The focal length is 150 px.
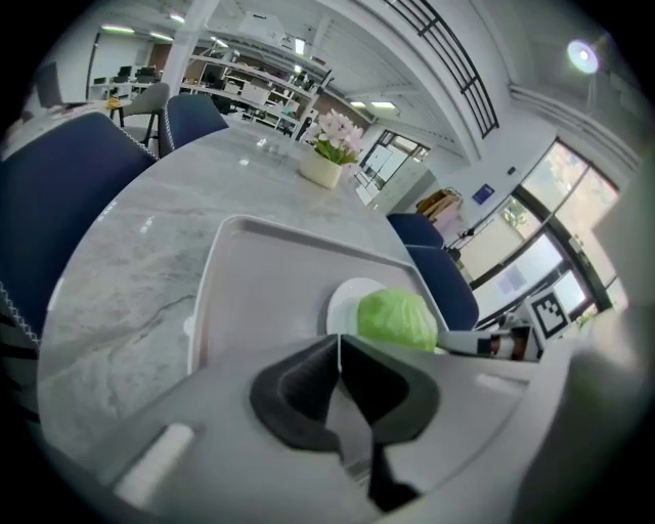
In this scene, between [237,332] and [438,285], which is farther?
[438,285]

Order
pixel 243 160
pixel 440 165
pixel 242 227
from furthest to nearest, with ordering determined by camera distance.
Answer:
pixel 440 165 → pixel 243 160 → pixel 242 227

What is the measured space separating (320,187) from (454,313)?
0.54 m

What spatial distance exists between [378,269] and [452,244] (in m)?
3.43

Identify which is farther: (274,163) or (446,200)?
(446,200)

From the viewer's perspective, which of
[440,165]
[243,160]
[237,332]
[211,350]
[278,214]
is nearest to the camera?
[211,350]

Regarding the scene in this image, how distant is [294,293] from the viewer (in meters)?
0.17

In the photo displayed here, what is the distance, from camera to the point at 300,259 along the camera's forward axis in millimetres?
201

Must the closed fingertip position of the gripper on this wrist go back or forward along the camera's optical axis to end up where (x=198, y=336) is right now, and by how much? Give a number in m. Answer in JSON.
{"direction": "back", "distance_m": 0.020}

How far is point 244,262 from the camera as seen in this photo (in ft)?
0.50

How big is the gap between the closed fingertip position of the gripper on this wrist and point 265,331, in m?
0.07

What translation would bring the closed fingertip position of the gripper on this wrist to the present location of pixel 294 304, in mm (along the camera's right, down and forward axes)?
(-51, -6, 48)

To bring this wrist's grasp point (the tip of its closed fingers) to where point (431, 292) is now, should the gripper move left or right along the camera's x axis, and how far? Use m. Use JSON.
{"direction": "right", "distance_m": 0.289}

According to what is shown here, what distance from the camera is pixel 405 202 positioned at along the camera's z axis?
11.757 ft

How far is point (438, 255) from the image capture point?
493 millimetres

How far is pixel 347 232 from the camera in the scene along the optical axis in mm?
338

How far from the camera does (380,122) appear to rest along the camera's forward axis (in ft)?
14.80

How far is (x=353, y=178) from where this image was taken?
780 millimetres

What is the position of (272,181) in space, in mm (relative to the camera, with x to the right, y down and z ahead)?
(-135, -172, 304)

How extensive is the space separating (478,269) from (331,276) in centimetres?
374.7

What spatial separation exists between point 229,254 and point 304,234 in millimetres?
101

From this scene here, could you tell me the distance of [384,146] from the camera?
14.676 ft

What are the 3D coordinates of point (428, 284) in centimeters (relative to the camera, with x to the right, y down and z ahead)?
(29.6, 7.6, 44.1)

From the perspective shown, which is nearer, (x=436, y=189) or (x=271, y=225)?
(x=271, y=225)

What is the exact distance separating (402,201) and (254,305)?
413.7cm

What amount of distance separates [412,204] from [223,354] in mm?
4427

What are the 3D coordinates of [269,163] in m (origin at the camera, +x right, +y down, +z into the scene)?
(-0.173, -0.260, 0.356)
